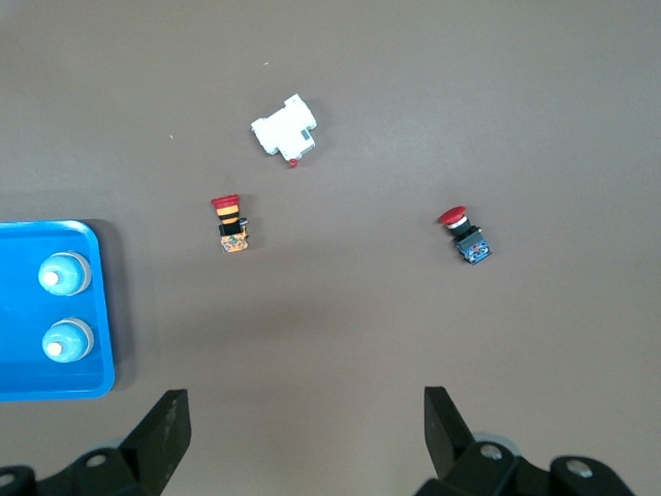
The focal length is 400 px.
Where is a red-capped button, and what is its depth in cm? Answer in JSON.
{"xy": [452, 216], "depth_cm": 54.0}
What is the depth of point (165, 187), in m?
0.570
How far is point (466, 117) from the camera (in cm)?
55.0
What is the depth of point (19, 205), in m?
0.577
